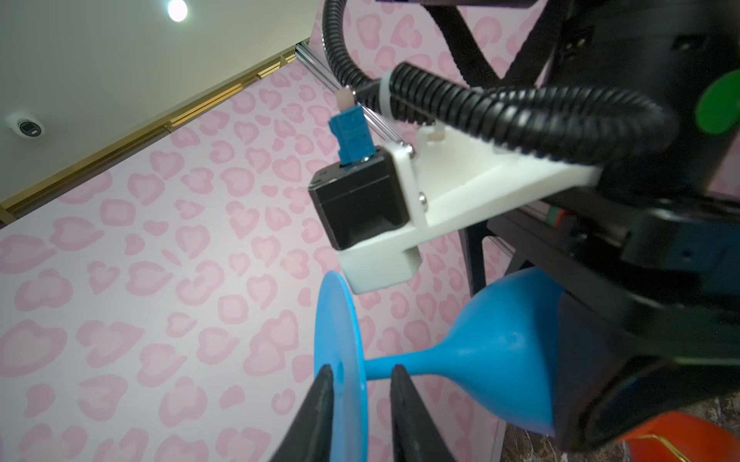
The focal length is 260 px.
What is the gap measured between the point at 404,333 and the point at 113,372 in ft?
1.694

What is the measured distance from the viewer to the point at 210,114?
0.612 m

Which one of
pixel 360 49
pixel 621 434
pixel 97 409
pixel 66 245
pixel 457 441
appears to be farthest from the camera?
pixel 360 49

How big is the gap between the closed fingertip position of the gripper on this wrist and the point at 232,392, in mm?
453

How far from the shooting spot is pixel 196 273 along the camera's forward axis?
48.4 centimetres

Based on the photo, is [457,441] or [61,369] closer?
[61,369]

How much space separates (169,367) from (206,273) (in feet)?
0.491

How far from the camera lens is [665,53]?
7.1 centimetres

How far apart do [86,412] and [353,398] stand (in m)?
0.517

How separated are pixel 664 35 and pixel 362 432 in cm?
13.2

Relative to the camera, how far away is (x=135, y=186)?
49.7 cm

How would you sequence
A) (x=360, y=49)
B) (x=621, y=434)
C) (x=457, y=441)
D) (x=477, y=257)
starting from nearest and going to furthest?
(x=621, y=434) < (x=477, y=257) < (x=457, y=441) < (x=360, y=49)

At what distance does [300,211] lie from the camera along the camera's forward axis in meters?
0.609

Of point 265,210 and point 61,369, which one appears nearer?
point 61,369

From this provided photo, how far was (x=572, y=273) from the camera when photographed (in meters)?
0.079

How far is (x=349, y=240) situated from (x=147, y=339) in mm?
504

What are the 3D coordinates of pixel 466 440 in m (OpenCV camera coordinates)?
(0.229, 0.420, 0.552)

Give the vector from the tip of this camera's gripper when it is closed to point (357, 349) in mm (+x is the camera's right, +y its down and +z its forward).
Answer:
(0, -15, -10)

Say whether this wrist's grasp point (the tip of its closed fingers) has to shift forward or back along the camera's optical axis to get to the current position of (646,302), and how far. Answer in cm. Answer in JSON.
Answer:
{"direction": "back", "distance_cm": 3.3}

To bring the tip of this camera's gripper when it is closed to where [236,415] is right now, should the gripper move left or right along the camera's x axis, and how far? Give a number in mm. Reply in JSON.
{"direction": "left", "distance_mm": 204}

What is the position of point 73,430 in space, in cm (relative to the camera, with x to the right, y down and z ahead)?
(-39.5, 25.7, 35.5)

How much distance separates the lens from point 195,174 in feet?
1.803

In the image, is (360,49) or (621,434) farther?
(360,49)

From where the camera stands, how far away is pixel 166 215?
499 mm

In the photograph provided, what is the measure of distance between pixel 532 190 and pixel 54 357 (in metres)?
0.604

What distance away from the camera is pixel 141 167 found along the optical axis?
513 millimetres

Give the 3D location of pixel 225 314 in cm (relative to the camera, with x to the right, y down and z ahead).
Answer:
(-24.7, 14.4, 47.6)
